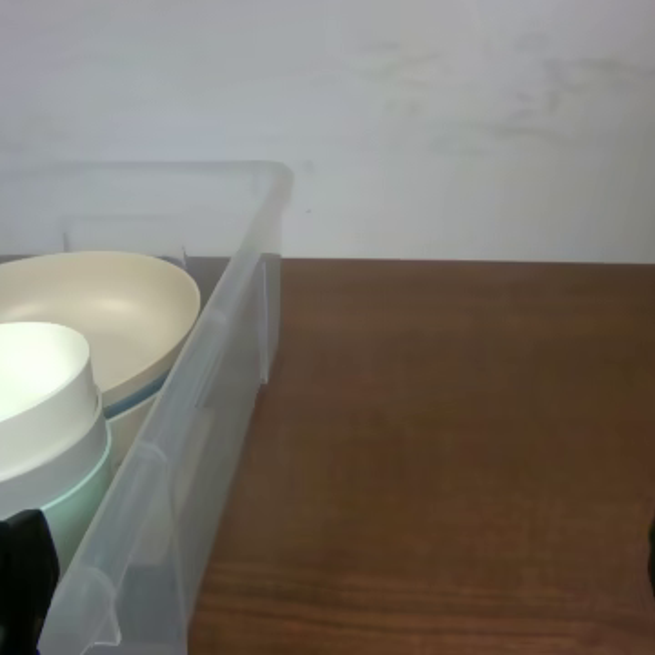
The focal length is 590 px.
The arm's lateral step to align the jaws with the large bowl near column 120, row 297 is 0.159 metres to the left.
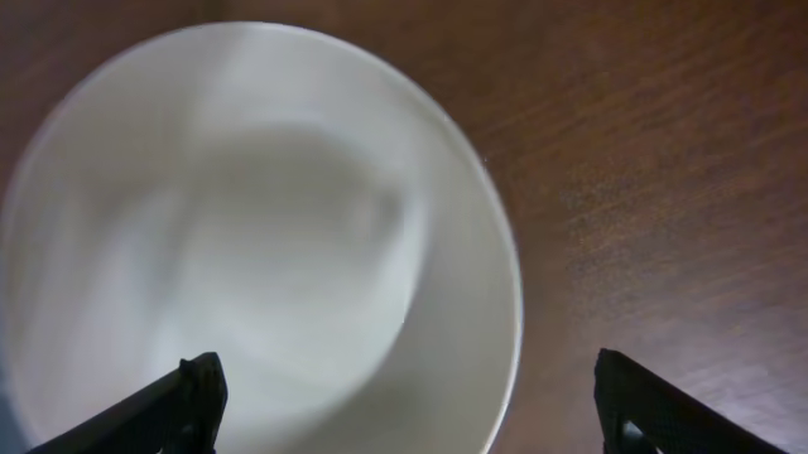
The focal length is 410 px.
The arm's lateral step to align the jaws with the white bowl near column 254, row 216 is 0.071 metres to the left.
